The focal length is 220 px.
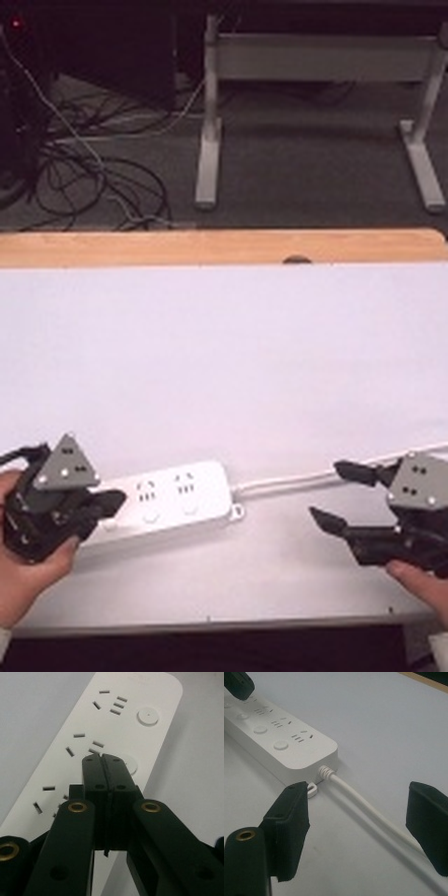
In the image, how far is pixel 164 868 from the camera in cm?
5.5

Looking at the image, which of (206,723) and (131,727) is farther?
(206,723)

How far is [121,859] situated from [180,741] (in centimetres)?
11.0

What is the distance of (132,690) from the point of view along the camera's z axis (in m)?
0.168

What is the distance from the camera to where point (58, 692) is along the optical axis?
0.199 m

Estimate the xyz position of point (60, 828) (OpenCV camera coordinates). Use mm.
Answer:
(-15, 13, 63)

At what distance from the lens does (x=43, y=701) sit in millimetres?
193

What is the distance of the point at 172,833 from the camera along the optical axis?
2.51 inches

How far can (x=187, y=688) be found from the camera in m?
0.217

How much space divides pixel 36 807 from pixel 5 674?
15.0 centimetres

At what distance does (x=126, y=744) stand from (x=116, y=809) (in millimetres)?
80

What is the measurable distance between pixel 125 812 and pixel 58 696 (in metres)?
0.156

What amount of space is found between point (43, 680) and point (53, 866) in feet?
0.653

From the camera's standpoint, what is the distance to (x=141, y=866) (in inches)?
2.86

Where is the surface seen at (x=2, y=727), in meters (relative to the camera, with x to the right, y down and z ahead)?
(-0.094, -0.049, 0.179)

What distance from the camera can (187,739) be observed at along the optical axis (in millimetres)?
196

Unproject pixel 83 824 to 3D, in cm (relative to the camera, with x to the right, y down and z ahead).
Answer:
(-0.9, 1.2, 6.5)

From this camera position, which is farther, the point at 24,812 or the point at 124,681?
the point at 124,681

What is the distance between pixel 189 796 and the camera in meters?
0.177

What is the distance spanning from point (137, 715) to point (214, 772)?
3.15 inches

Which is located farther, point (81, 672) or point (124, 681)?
point (81, 672)

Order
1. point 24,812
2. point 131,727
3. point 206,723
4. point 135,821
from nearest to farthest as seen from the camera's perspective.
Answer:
point 135,821 → point 24,812 → point 131,727 → point 206,723

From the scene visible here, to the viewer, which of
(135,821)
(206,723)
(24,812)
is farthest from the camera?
(206,723)
